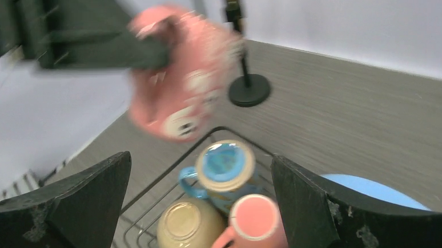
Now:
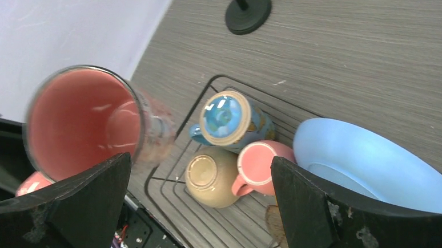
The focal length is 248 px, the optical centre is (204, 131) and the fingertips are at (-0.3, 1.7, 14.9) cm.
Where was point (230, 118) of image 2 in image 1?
[232, 165]
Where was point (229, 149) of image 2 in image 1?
[217, 201]
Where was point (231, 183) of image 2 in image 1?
[211, 242]
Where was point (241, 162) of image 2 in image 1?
[236, 212]
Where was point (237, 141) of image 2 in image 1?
[235, 189]
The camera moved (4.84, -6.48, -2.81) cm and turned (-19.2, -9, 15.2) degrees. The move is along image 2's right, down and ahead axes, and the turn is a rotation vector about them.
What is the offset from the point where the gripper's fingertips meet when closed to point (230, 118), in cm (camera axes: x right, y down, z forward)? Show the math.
Match in image 1: (232, 165)
Lens distortion: small
Corrected for the turn = (232, 165) rotated by (19.2, 9, -15.2) degrees = (270, 67)
Shift in y = 67 - 118 = -51 px
Pixels from centre = 67 - 131 = -64 px
Depth = (focal length * move down - pixels from centre * move ahead) / shift = (248 * (-6.48) - (-64) * (-2.81)) / (-51) = (-1607.04 - 179.84) / (-51) = -1786.88 / (-51) = 35.0 cm
Right of the camera = (x - centre x) * depth / focal length = (230 - 204) * 35.0 / 248 = 3.7 cm
Down from the camera = (y - centre y) * depth / focal length = (118 - 131) * 35.0 / 248 = -1.8 cm
Offset = (right, down, depth) - fingertips = (3.7, -1.8, 35.0) - (-0.3, 1.7, 14.9) = (4.0, -3.5, 20.1) cm
Between the fingers? no
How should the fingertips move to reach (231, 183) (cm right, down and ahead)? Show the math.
Match in image 1: (211, 242)
Lens distortion: small
Corrected for the turn = (211, 242) rotated by (19.2, 9, -15.2) degrees = (265, 144)
Shift in y = 144 - 183 = -39 px
Pixels from centre = 144 - 131 = 13 px
Depth = (focal length * move down - pixels from centre * move ahead) / shift = (248 * (-6.48) - 13 * (-2.81)) / (-39) = (-1607.04 - (-36.53)) / (-39) = -1570.51 / (-39) = 40.3 cm
Right of the camera = (x - centre x) * depth / focal length = (231 - 204) * 40.3 / 248 = 4.4 cm
Down from the camera = (y - centre y) * depth / focal length = (183 - 131) * 40.3 / 248 = 8.4 cm
Offset = (right, down, depth) - fingertips = (4.4, 8.4, 40.3) - (-0.3, 1.7, 14.9) = (4.7, 6.7, 25.4) cm
Between the fingers? no
